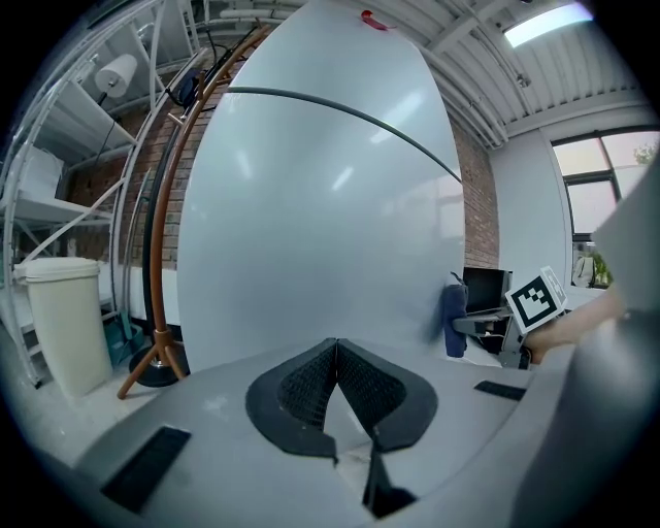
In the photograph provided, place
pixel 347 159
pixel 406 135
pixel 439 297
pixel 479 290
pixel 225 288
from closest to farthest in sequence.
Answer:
pixel 225 288 → pixel 347 159 → pixel 406 135 → pixel 439 297 → pixel 479 290

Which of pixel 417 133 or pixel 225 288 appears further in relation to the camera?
pixel 417 133

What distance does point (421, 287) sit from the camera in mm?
245

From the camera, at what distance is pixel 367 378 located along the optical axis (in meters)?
0.07

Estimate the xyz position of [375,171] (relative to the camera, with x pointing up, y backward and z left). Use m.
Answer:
(0.130, -0.198, -0.059)

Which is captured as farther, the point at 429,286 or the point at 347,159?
the point at 429,286

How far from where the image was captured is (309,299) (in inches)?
6.96

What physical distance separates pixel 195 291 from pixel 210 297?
1.9 cm

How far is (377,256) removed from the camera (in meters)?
0.21

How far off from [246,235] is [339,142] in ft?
0.54

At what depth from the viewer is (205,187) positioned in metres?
0.13

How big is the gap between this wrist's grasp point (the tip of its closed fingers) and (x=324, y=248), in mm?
102

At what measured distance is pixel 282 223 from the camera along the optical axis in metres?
0.16

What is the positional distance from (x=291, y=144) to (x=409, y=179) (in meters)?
0.19

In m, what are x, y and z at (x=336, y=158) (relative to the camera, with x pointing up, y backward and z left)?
(0.135, -0.177, -0.004)

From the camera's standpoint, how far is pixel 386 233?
0.689ft

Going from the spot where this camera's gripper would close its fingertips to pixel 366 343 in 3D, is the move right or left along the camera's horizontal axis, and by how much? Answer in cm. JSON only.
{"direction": "right", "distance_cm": 3.9}

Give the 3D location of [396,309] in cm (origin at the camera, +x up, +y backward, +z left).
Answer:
(-7.0, -22.5, -9.6)

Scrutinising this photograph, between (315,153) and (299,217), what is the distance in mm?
85

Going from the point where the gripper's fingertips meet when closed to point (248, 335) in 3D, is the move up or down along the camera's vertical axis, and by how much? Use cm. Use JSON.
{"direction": "down", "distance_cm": 2.6}

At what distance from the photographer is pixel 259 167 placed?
0.486 feet

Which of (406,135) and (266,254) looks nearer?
(266,254)

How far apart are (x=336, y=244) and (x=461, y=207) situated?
0.34 metres

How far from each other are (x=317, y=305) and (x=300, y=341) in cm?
4.9

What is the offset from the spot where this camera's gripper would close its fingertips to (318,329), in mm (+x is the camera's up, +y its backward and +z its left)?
(-26, -72, 27)

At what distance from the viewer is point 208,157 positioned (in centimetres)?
12.8

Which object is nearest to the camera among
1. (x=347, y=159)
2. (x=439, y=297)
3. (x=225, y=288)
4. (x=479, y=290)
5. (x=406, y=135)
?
(x=225, y=288)
